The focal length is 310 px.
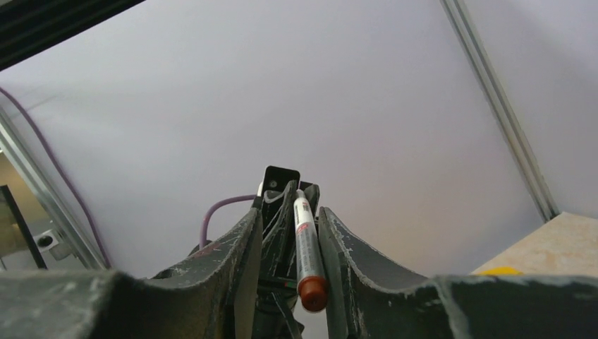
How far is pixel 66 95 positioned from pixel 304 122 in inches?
20.66

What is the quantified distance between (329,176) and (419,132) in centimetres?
25.3

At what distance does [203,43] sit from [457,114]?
637 millimetres

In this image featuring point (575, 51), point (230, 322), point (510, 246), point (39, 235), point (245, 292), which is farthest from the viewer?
point (510, 246)

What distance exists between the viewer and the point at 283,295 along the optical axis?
0.258 metres

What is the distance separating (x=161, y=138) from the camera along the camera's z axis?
26.91 inches

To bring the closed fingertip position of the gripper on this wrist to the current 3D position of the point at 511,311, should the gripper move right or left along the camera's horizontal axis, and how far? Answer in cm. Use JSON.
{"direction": "right", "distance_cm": 2.7}

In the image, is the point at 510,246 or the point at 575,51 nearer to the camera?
the point at 575,51

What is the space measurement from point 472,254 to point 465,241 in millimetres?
44

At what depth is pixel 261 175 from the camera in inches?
28.25

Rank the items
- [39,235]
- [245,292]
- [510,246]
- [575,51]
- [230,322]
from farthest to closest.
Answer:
[510,246] → [39,235] → [575,51] → [245,292] → [230,322]

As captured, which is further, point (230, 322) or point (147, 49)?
point (147, 49)

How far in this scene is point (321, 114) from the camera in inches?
28.52

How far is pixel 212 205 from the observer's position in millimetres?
709

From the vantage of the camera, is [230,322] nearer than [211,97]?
Yes

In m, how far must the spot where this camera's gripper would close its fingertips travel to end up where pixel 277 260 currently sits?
0.092

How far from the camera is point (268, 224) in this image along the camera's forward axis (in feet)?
0.889

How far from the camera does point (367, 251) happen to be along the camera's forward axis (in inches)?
3.77

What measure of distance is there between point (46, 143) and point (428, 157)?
88.4 cm

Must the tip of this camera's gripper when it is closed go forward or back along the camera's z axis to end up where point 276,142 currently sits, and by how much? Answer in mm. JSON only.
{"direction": "forward", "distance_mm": 568}

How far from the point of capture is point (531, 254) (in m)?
0.700

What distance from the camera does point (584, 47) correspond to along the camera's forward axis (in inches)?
21.62

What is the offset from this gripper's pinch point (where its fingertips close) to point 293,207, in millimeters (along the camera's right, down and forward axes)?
(0, 4, 55)

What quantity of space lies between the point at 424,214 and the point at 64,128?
34.11 inches

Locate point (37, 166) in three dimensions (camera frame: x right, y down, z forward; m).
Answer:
(-0.566, -0.011, 0.651)

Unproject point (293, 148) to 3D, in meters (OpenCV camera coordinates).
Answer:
(-0.015, -0.054, 0.722)

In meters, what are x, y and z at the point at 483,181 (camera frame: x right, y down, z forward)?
(0.481, 0.027, 0.791)
